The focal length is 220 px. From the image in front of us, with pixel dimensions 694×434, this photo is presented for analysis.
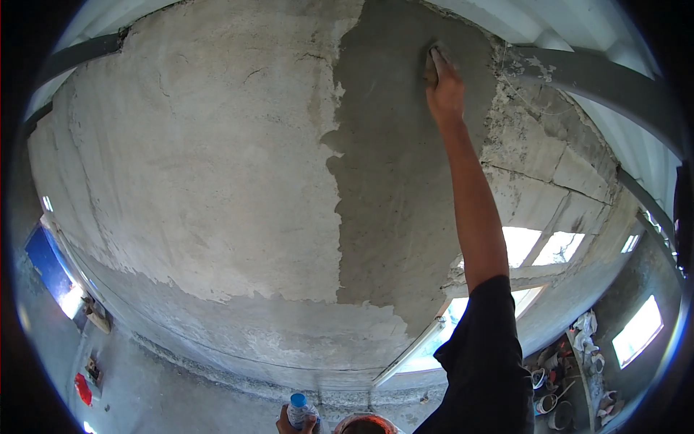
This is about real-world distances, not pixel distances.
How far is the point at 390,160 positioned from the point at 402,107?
0.12 meters

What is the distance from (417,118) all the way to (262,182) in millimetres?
390

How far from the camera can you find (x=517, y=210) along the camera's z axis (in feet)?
1.92

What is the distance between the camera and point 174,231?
59.9 centimetres

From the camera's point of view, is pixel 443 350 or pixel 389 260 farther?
pixel 389 260

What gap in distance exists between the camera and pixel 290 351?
44.61 inches

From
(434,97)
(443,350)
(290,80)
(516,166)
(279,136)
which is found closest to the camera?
(443,350)

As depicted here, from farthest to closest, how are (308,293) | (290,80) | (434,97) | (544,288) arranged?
(544,288), (308,293), (290,80), (434,97)

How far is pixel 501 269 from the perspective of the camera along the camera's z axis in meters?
0.27

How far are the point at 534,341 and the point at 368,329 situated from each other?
2.00 metres

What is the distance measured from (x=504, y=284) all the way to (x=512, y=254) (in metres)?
0.83

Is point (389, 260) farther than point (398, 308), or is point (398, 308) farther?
point (398, 308)

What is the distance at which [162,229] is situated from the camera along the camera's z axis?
593 mm

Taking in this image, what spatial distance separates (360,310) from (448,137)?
29.19 inches

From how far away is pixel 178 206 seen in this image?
0.54 metres

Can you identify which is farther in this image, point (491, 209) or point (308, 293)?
point (308, 293)

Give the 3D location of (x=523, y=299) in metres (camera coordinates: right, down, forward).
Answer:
(1.095, 0.525, 1.025)

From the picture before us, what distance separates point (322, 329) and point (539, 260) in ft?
3.68

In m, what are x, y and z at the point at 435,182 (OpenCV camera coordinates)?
(0.210, -0.085, 0.523)

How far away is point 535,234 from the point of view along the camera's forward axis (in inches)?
36.30

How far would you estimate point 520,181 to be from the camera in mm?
520

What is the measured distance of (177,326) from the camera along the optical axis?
3.552 ft

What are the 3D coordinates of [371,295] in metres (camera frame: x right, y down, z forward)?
(0.075, 0.292, 0.790)
